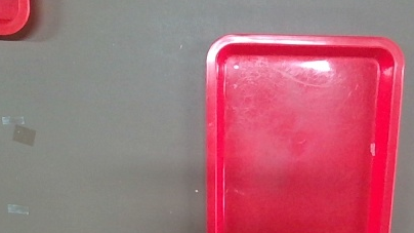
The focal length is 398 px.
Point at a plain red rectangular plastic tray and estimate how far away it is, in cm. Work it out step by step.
Position in the image: (300, 153)
Endpoints: (207, 153), (398, 153)
Size in the image = 398 − 207 = 191 px
Real size ≈ 26.5 cm
Depth = focal length × real size / size in the image = 398 × 26.5 / 191 = 55.2 cm
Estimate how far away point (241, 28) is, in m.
0.54
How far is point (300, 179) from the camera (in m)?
0.58
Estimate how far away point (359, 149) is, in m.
0.57
